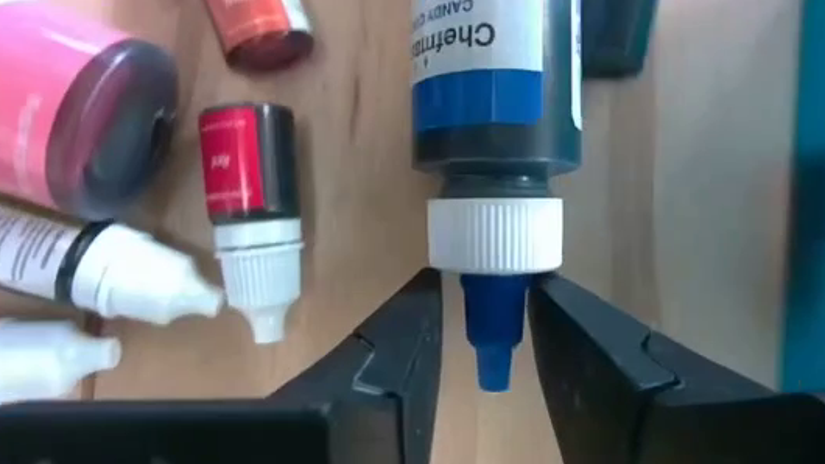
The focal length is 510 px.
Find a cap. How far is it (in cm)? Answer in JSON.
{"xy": [140, 282], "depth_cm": 9.6}
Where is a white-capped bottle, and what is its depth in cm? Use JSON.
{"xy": [98, 267], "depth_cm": 9.4}
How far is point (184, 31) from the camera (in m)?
0.114
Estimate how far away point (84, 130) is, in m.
0.082
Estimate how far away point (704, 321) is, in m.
0.131
